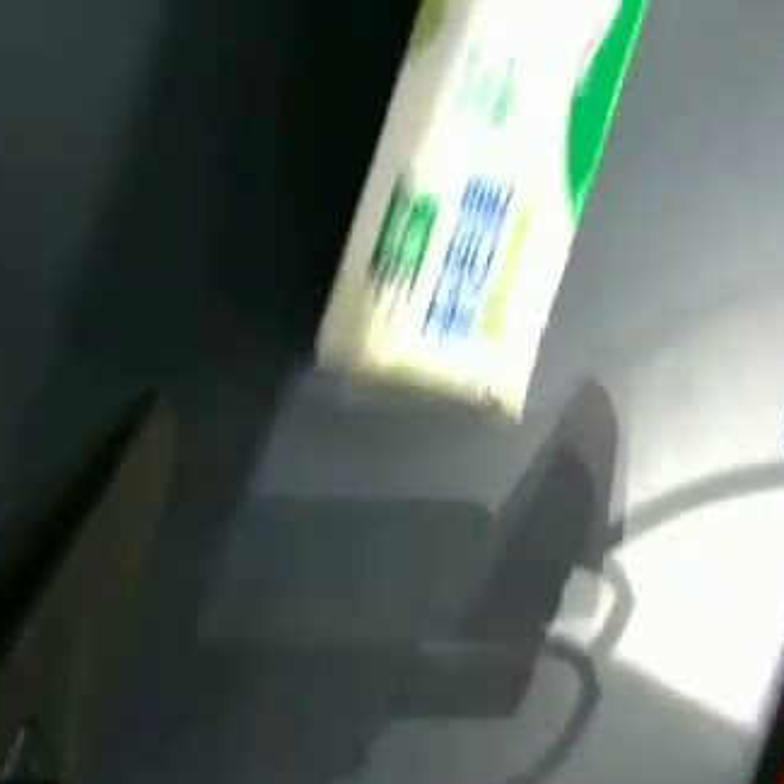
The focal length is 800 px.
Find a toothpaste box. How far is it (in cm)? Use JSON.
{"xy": [507, 92], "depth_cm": 14.4}
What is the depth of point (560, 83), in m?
0.144
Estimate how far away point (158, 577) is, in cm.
19.4
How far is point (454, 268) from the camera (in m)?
0.146
